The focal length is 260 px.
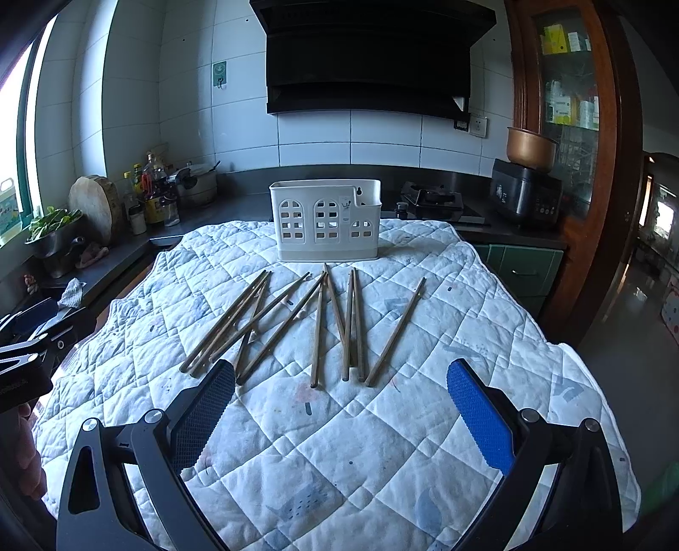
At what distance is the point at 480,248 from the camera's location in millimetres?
745

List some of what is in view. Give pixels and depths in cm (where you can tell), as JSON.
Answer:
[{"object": "black cooker", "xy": [526, 195], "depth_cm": 71.8}, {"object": "stove", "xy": [433, 198], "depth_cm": 89.7}, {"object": "wooden cabinet", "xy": [565, 127]}]

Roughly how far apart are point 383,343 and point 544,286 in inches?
36.82

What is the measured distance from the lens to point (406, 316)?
1.141 feet

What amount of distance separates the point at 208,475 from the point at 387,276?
38.6cm

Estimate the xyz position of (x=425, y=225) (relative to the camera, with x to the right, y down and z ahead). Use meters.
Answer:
(0.233, -0.169, 0.658)

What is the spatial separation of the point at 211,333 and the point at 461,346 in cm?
31.9

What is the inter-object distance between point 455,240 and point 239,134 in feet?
3.470

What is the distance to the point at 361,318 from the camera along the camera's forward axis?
13.65 inches

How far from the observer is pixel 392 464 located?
0.590 feet

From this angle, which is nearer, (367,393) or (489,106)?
(367,393)

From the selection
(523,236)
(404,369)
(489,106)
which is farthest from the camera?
(489,106)

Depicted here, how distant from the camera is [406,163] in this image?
43.28 inches

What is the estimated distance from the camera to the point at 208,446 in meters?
0.186

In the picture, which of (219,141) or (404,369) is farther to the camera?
(219,141)

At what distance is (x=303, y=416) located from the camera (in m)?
0.223

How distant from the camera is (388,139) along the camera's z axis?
40.85 inches

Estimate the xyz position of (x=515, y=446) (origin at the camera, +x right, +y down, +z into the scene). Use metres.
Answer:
(0.051, 0.046, 0.052)
